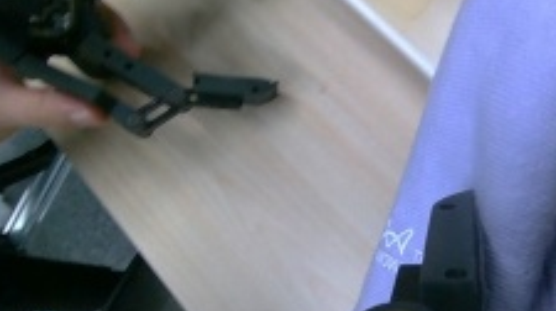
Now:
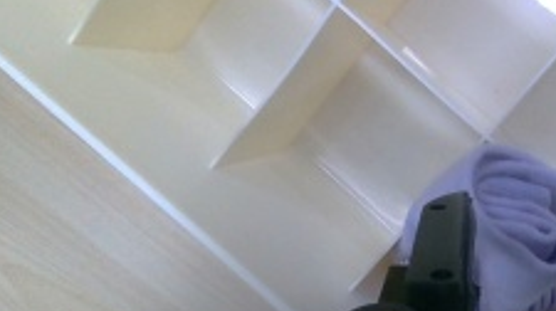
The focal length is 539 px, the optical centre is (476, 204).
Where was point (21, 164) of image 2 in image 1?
[342, 191]
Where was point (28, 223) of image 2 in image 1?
[338, 243]
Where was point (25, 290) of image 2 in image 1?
[324, 302]
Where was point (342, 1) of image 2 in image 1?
out of view
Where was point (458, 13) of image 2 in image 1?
out of view
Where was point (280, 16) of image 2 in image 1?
out of view
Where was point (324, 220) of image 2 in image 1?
out of view
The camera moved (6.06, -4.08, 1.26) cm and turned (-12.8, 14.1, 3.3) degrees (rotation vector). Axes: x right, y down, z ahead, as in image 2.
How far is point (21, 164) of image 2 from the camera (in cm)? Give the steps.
In image 1: (342, 191)
Lens distortion: small
With the camera's turn undone = (342, 191) rotated by (12.8, -14.1, -3.3) degrees = (177, 73)
Shift in x = 177 - 21 = 156 px
Pixels from centre = 177 - 476 = -299 px
Depth = (focal length · move right - pixels from centre · move ahead) / shift = (539 · 6.06 - (-299) · 1.26) / 156 = (3266.34 - (-376.74)) / 156 = 3643.08 / 156 = 23.4 cm
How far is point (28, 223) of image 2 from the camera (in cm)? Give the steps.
In image 1: (338, 243)
Lens distortion: small
With the camera's turn undone = (338, 243) rotated by (12.8, -14.1, -3.3) degrees = (181, 132)
Shift in x = 181 - 28 = 153 px
Pixels from centre = 181 - 476 = -295 px
Depth = (focal length · move right - pixels from centre · move ahead) / shift = (539 · 6.06 - (-295) · 1.26) / 153 = (3266.34 - (-371.7)) / 153 = 3638.04 / 153 = 23.8 cm
